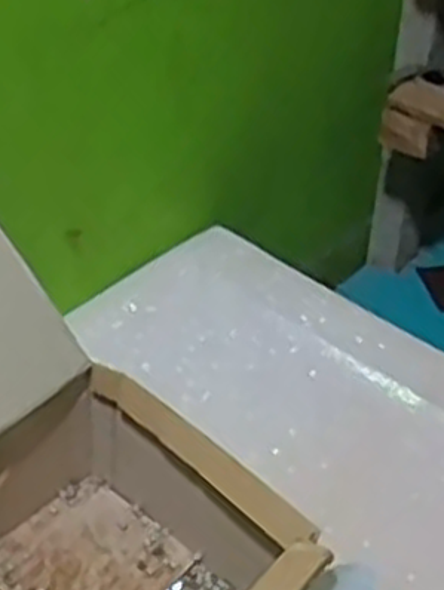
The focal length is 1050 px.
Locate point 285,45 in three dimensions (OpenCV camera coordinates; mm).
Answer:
(60, -232, 993)

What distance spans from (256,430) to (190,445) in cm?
14.9

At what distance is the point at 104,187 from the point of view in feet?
2.738

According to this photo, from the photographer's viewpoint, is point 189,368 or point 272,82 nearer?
point 189,368

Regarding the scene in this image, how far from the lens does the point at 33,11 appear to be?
71.6cm

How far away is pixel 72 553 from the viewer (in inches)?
26.57

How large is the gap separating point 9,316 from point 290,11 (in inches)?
18.60

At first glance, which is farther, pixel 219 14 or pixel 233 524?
pixel 219 14

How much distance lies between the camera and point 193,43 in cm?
83.5

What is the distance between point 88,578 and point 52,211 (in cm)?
28.8

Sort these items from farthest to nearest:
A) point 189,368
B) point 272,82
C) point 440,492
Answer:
point 272,82
point 189,368
point 440,492

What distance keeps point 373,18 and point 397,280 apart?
0.273m

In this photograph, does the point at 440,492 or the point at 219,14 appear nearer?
the point at 440,492

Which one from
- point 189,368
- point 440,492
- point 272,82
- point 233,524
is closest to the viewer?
point 233,524

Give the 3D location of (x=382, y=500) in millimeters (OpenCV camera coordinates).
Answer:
(110, 142, 714)

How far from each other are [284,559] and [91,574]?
17.0cm

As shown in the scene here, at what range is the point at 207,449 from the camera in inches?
23.97

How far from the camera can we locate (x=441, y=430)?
0.761 meters

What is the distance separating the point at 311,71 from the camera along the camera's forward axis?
1.046 m

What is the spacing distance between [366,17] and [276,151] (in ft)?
0.538

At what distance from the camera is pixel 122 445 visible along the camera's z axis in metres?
0.683

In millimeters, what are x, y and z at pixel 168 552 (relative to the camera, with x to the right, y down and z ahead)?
(-35, 167, 675)

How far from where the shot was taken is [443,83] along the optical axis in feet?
3.218
